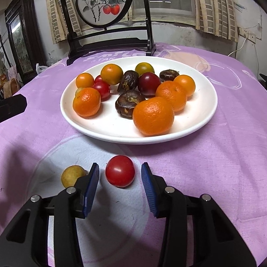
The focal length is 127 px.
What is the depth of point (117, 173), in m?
0.11
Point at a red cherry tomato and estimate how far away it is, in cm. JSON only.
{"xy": [120, 174], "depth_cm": 10.6}
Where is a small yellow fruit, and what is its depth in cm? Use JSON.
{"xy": [72, 176], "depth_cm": 11.0}
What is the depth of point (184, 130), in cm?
10.5
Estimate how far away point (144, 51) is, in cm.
38.7
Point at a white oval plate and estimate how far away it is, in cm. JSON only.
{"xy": [200, 123], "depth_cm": 10.7}
